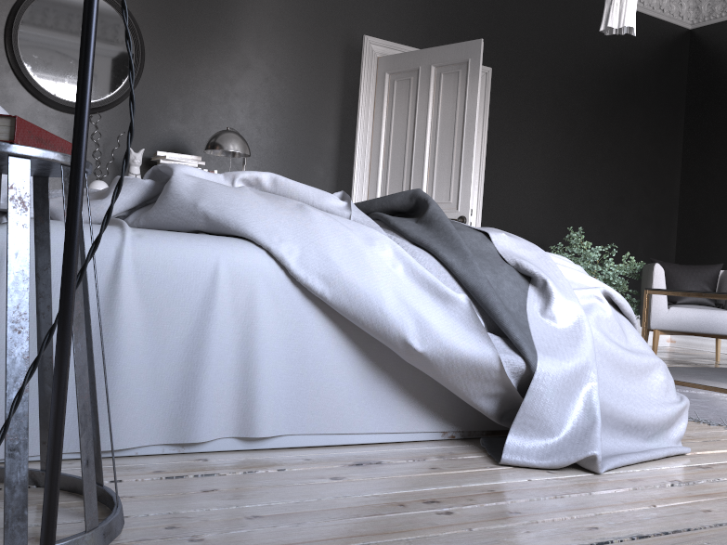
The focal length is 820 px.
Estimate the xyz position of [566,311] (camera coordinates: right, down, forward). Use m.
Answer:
(0.63, 0.12, 2.53)

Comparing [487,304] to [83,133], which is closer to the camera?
[83,133]

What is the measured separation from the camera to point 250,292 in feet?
7.34

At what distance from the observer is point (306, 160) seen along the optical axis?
664cm

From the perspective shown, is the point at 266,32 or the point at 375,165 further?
the point at 375,165

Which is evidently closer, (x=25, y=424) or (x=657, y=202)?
(x=25, y=424)

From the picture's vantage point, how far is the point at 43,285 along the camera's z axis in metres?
1.70

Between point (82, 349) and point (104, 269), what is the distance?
0.64m

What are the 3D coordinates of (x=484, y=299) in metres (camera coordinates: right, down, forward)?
(0.36, 0.08, 2.42)

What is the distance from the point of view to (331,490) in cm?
191

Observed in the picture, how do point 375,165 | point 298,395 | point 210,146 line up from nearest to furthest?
point 298,395
point 210,146
point 375,165

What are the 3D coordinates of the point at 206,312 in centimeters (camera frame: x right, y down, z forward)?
(-41, 10, 217)

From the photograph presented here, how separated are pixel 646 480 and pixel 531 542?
766 mm

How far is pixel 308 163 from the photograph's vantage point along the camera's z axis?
6.65 meters

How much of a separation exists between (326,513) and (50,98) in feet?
15.2

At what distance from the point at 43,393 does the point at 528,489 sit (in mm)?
1164

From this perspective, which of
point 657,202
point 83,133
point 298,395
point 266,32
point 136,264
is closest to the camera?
point 83,133

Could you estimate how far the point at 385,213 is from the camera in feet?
9.63

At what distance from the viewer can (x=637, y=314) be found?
7173 millimetres

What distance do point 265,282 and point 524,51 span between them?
20.4 ft

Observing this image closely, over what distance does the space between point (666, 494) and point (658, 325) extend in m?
4.81

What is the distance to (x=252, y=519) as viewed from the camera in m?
1.64

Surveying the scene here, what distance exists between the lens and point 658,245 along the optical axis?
8.91 metres
